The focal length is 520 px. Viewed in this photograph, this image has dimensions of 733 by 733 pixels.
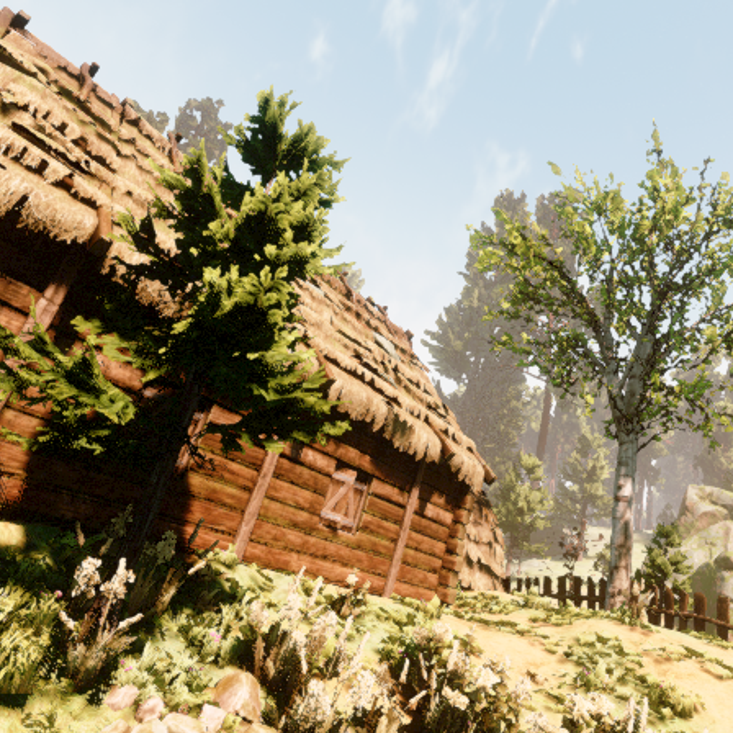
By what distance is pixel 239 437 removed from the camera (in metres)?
8.82

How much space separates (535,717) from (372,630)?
3.15 meters

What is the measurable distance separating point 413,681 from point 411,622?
247 cm

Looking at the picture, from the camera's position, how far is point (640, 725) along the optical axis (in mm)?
5272

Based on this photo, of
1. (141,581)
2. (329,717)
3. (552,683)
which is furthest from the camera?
(552,683)

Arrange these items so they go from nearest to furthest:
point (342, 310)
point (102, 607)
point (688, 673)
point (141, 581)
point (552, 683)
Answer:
point (102, 607) < point (141, 581) < point (552, 683) < point (688, 673) < point (342, 310)

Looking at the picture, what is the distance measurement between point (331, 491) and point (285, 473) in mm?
1274

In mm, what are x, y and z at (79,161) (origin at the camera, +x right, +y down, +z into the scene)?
(-4223, -3043, 8071)

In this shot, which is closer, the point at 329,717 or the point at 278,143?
the point at 329,717

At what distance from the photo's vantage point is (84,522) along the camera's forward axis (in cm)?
716

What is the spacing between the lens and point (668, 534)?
16875 mm

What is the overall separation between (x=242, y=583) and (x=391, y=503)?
422 centimetres

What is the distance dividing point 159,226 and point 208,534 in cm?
501

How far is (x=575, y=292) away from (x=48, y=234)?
14751 mm

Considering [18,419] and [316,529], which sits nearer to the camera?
[18,419]

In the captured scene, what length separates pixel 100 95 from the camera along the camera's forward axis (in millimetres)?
10800

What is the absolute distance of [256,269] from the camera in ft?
17.9

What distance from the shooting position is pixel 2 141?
6.69 meters

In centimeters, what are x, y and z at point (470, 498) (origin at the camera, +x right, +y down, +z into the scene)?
(264, 331, 1299)

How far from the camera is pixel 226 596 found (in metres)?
7.33

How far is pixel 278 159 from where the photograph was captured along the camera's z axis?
268 inches

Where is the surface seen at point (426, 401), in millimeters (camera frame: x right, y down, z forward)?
(1616, 931, 13750)

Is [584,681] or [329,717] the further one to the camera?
[584,681]
